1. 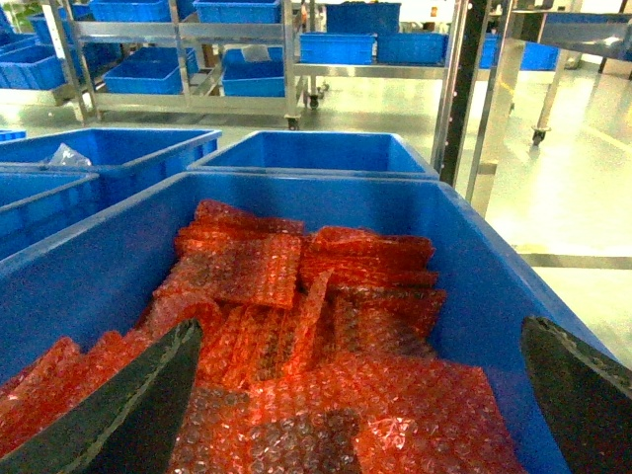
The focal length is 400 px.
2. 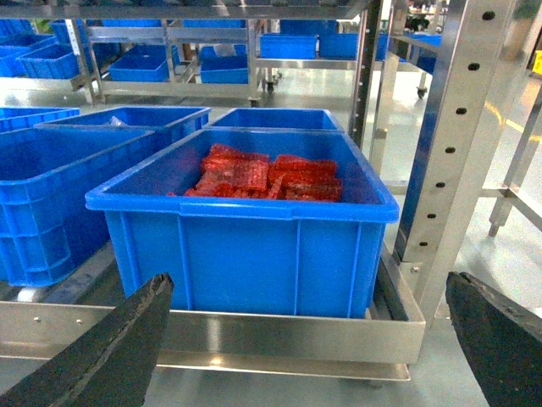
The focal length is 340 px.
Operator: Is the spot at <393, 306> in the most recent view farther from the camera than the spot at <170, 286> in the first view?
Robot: yes
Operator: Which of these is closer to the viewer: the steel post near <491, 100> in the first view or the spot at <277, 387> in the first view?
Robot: the spot at <277, 387> in the first view
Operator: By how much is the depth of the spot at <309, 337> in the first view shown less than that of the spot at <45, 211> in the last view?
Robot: 15 cm
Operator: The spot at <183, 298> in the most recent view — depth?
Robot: 44 cm
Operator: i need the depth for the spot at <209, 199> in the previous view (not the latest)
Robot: 49 cm
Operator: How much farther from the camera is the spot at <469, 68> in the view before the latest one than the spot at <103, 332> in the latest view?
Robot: 62 cm
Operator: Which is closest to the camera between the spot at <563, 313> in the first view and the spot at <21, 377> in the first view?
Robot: the spot at <563, 313> in the first view
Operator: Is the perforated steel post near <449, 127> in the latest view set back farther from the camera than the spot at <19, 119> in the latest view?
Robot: no
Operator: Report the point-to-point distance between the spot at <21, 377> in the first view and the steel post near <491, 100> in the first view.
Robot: 76 cm
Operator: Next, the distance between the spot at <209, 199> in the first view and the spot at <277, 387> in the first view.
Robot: 30 cm
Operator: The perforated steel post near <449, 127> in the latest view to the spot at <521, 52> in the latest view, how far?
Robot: 10 cm
